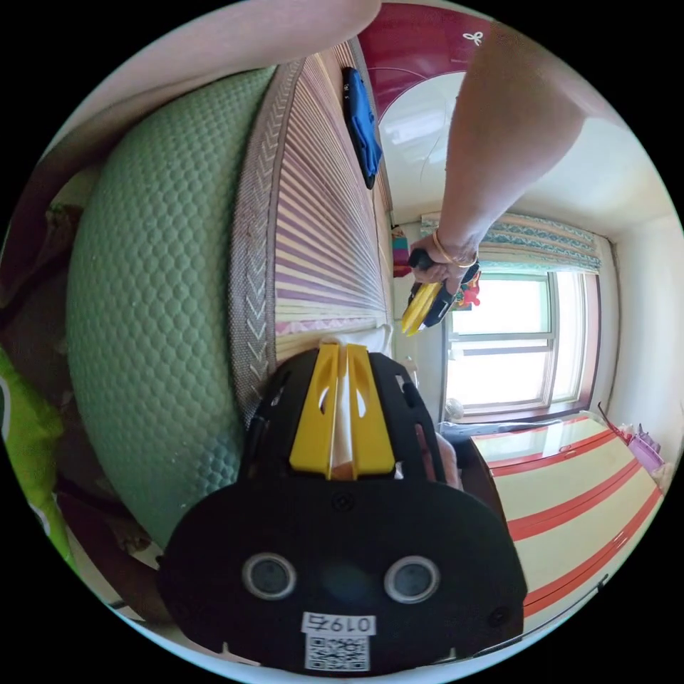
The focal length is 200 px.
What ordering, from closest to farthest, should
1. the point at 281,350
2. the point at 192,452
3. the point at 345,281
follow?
1. the point at 192,452
2. the point at 281,350
3. the point at 345,281

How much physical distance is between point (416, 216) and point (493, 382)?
112.46 inches

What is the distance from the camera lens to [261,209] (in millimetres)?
135

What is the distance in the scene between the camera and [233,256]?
0.121 m

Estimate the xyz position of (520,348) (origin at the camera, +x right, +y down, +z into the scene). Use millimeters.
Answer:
(2965, 6, 2545)

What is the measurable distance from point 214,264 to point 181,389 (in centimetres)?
8.7

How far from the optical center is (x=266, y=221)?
143 mm

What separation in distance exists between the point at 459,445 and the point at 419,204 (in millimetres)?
3033

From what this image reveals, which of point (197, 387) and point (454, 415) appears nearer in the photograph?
point (197, 387)

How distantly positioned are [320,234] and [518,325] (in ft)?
12.093

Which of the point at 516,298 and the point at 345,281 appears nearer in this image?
the point at 345,281

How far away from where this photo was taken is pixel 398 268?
2507 millimetres

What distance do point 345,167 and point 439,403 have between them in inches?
117.75

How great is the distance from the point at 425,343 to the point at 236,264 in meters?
2.768

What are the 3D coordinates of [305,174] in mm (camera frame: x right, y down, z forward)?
(-44, -206, 184)

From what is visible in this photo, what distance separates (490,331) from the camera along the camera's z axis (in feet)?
8.664

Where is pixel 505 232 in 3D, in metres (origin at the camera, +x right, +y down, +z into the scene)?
(2.227, -1.565, 1.910)

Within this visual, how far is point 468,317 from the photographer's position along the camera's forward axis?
267.9 centimetres

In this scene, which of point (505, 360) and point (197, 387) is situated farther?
point (505, 360)

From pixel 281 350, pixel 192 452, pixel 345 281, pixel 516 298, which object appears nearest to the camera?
pixel 192 452

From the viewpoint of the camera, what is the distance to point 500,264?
2.080m

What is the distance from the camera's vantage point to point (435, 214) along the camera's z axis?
2.101 metres

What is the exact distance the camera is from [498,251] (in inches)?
78.01
